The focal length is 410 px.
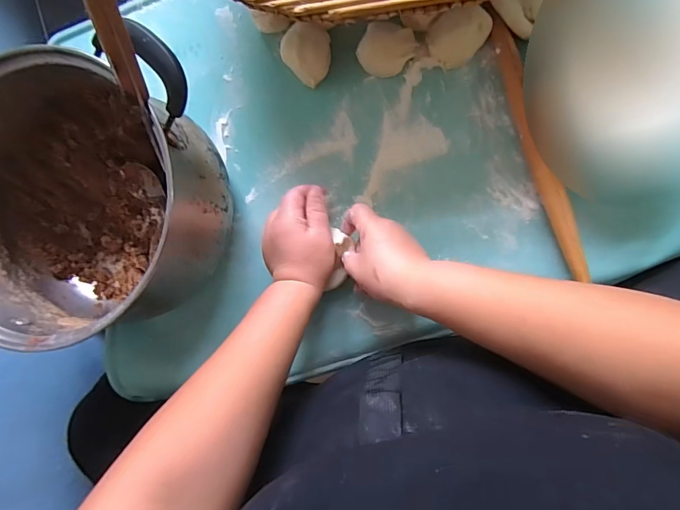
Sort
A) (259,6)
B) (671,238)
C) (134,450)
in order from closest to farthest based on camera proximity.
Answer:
(134,450), (259,6), (671,238)

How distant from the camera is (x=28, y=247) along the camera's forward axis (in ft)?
1.614

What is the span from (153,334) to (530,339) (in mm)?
403

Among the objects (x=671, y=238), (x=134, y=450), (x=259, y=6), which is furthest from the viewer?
(x=671, y=238)

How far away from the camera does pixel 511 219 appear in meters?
0.420

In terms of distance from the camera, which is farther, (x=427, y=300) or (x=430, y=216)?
(x=430, y=216)

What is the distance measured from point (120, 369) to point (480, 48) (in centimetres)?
52.3

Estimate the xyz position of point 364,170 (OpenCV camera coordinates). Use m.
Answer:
(0.029, -0.094, 0.450)

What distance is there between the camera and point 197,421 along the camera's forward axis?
0.302m

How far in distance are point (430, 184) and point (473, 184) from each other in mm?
45

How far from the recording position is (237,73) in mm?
479

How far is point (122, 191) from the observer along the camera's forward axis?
49.9 cm

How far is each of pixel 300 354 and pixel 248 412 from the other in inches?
6.52

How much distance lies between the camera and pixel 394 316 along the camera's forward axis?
0.445 m

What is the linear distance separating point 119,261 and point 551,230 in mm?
489

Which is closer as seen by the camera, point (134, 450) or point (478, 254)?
point (134, 450)

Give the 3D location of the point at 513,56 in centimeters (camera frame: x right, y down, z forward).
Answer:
(17.5, -19.9, 39.3)

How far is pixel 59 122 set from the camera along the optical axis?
1.476 feet

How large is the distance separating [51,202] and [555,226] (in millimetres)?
551

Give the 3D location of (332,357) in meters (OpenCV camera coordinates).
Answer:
(-0.006, 0.112, 0.465)

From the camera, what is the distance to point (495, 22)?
40.1 cm

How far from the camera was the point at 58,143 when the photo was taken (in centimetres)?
46.3
